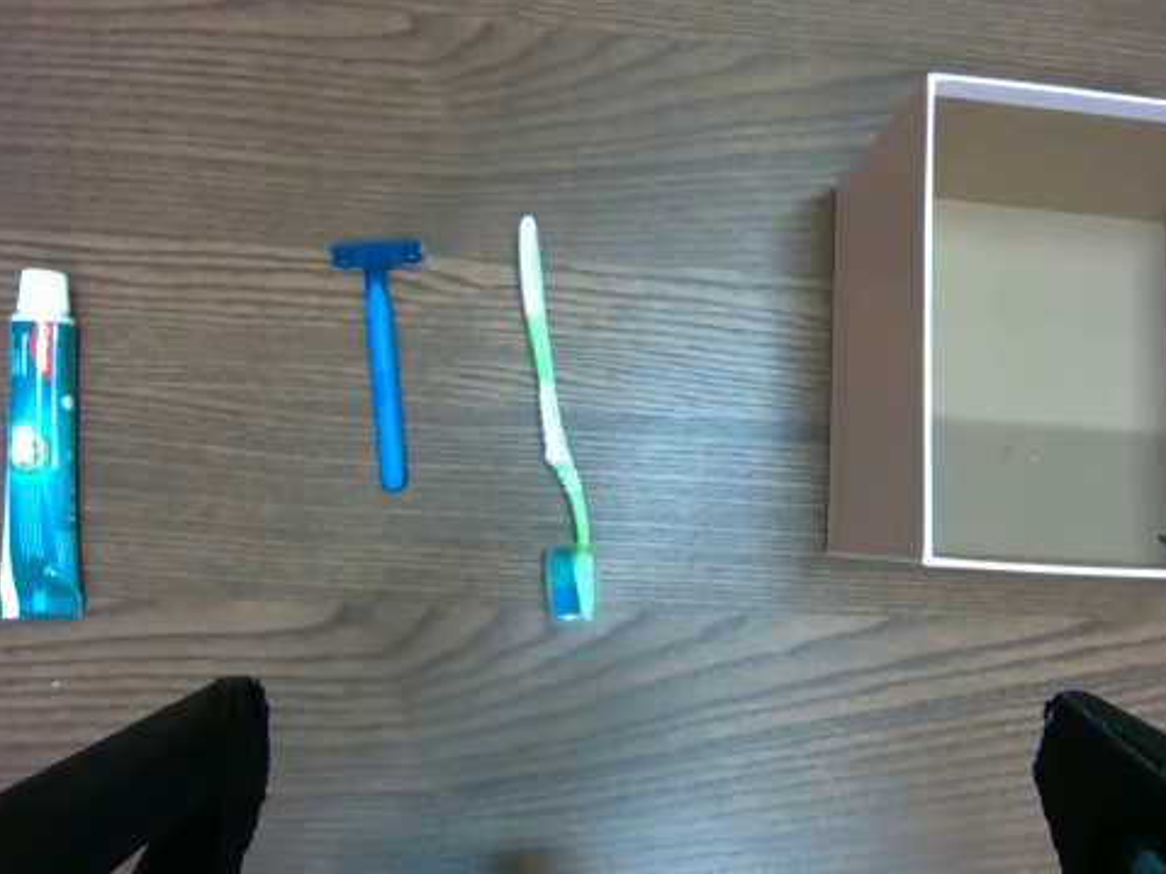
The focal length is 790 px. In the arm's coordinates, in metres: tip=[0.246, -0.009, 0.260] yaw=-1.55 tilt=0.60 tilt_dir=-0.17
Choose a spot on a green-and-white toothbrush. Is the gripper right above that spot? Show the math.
Green-and-white toothbrush: at (570, 558)
Going straight down, the gripper lands at: (577, 588)
Gap right in the image ≈ -0.004 m
Gap up in the image ≈ 0.013 m
Image right, in the arm's axes = (cos(yaw), sin(yaw)) = (cos(-1.55), sin(-1.55)) = (0.021, -1.000)
Image up, in the arm's axes = (-sin(yaw), cos(yaw)) = (1.000, 0.021)
Move = gap right × image right + gap up × image up = -0.004 × (0.021, -1.000) + 0.013 × (1.000, 0.021) = (0.013, 0.004) m
Target = tip + move = (0.246, -0.009) + (0.013, 0.004) = (0.259, -0.005) m
Length of the move = √(0.013² + 0.004²) = 0.014 m
Lined up (within 0.02 m)? 0.014 < 0.02, so yes
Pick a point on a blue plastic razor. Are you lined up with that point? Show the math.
Blue plastic razor: at (376, 256)
Going straight down, the gripper lands at: (577, 588)
Gap right in the image ≈ -0.096 m
Gap up in the image ≈ 0.148 m
Image right, in the arm's axes = (cos(yaw), sin(yaw)) = (cos(-1.55), sin(-1.55)) = (0.021, -1.000)
Image up, in the arm's axes = (-sin(yaw), cos(yaw)) = (1.000, 0.021)
Move = gap right × image right + gap up × image up = -0.096 × (0.021, -1.000) + 0.148 × (1.000, 0.021) = (0.146, 0.099) m
Target = tip + move = (0.246, -0.009) + (0.146, 0.099) = (0.392, 0.090) m
Length of the move = √(0.146² + 0.099²) = 0.176 m
Lined up (within 0.02 m)? 0.176 ≥ 0.02, so no
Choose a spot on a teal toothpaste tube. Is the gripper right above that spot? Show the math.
Teal toothpaste tube: at (40, 548)
Going straight down, the gripper lands at: (577, 588)
Gap right in the image ≈ -0.225 m
Gap up in the image ≈ 0.015 m
Image right, in the arm's axes = (cos(yaw), sin(yaw)) = (cos(-1.55), sin(-1.55)) = (0.021, -1.000)
Image up, in the arm's axes = (-sin(yaw), cos(yaw)) = (1.000, 0.021)
Move = gap right × image right + gap up × image up = -0.225 × (0.021, -1.000) + 0.015 × (1.000, 0.021) = (0.010, 0.225) m
Target = tip + move = (0.246, -0.009) + (0.010, 0.225) = (0.256, 0.216) m
Length of the move = √(0.010² + 0.225²) = 0.225 m
Lined up (within 0.02 m)? 0.225 ≥ 0.02, so no
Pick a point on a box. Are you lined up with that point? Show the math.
Box: at (1106, 422)
Going straight down, the gripper lands at: (577, 588)
Gap right in the image ≈ 0.268 m
Gap up in the image ≈ 0.084 m
Image right, in the arm's axes = (cos(yaw), sin(yaw)) = (cos(-1.55), sin(-1.55)) = (0.021, -1.000)
Image up, in the arm's axes = (-sin(yaw), cos(yaw)) = (1.000, 0.021)
Move = gap right × image right + gap up × image up = 0.268 × (0.021, -1.000) + 0.084 × (1.000, 0.021) = (0.090, -0.266) m
Target = tip + move = (0.246, -0.009) + (0.090, -0.266) = (0.336, -0.275) m
Length of the move = √(0.090² + (-0.266)²) = 0.281 m
Lined up (within 0.02 m)? 0.281 ≥ 0.02, so no
